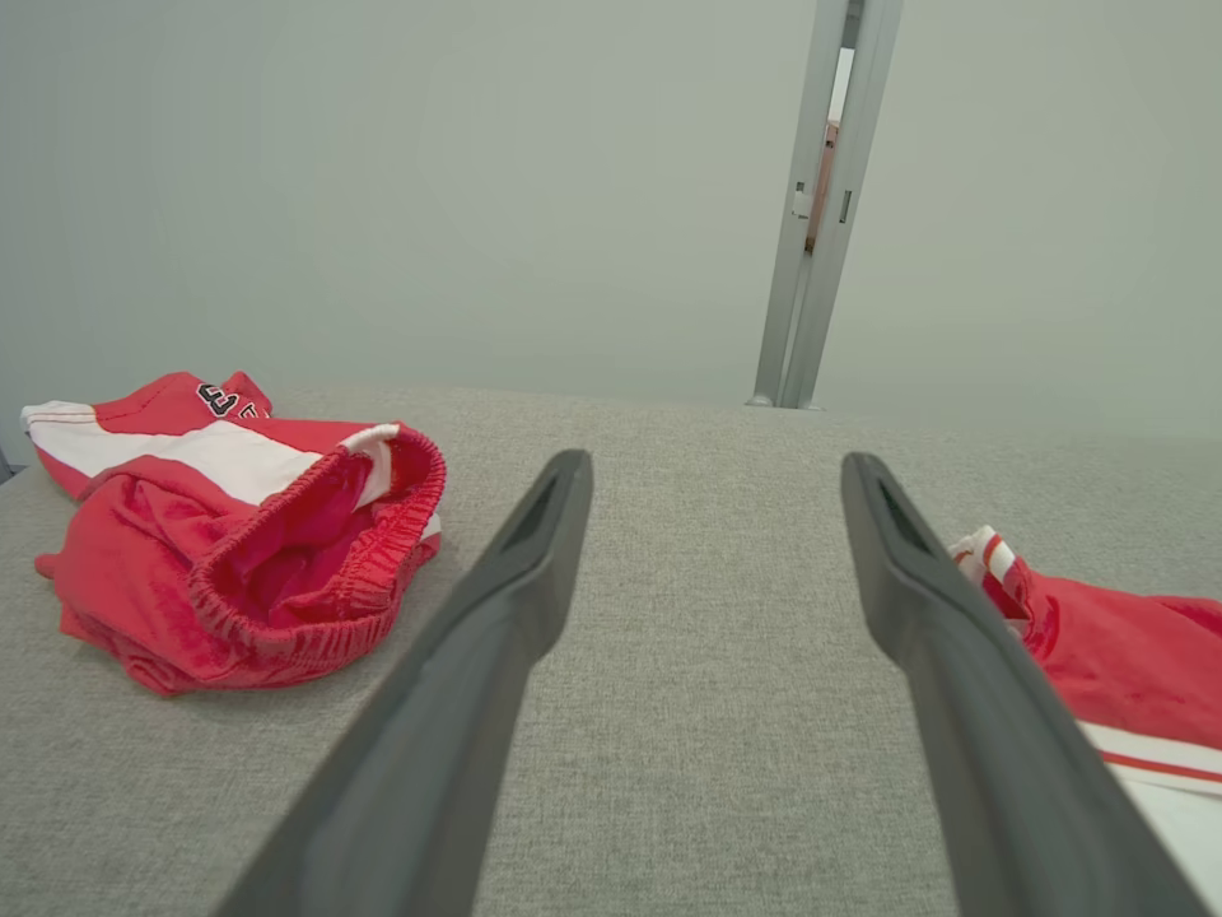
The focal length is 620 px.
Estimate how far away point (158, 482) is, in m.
0.248
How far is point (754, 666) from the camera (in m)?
0.256
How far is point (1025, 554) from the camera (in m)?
0.340
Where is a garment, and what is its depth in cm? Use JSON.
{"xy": [252, 539], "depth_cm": 21.1}
